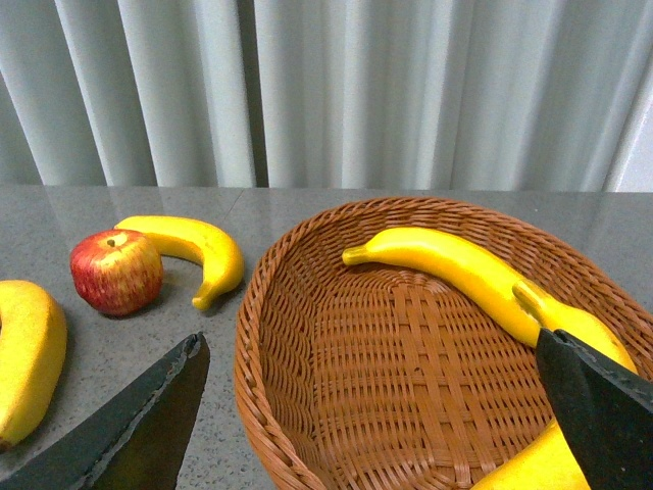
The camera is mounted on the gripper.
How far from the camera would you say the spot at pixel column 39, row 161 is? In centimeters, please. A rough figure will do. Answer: 62 cm
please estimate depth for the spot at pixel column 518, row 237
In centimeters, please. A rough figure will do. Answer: 36 cm
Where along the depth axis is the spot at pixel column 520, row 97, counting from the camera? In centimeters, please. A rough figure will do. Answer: 57 cm
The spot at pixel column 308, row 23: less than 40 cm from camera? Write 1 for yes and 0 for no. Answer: 0
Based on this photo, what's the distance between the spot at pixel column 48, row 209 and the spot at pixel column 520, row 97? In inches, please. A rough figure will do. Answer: 27 in
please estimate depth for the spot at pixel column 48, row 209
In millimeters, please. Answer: 557 mm
